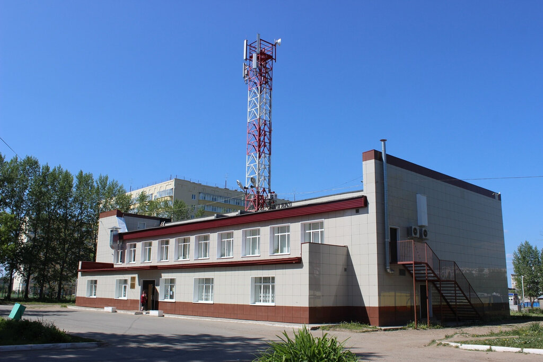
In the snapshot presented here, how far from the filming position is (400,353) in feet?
46.4

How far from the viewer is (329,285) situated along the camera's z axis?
958 inches

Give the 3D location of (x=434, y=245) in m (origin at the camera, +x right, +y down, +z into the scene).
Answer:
(9.98, 3.94, 28.02)

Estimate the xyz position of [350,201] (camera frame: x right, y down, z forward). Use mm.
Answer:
(4384, 1158, 25312)

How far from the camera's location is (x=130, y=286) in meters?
36.3

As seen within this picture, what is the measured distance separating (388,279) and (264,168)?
68.6ft

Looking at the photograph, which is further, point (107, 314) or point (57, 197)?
point (57, 197)

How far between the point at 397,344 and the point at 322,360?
32.2ft

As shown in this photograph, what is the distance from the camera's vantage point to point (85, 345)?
46.5 ft

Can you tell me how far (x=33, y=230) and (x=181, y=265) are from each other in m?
34.9

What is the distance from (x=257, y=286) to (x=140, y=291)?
1294 centimetres

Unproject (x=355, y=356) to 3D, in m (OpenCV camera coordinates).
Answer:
(1.59, 3.35, 8.73)

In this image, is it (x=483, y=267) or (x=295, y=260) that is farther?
(x=483, y=267)

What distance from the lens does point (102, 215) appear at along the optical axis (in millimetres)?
46250

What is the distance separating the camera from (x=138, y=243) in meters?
38.7

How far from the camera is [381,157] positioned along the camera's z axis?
25609mm

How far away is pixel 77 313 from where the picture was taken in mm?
31938

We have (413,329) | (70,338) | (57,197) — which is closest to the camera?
(70,338)

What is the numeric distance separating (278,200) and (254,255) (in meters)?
21.9

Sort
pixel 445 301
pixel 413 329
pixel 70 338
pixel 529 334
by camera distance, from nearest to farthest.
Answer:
1. pixel 70 338
2. pixel 529 334
3. pixel 413 329
4. pixel 445 301

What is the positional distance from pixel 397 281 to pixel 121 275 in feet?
76.4

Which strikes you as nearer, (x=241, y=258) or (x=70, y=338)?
(x=70, y=338)

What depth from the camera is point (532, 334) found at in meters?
17.4
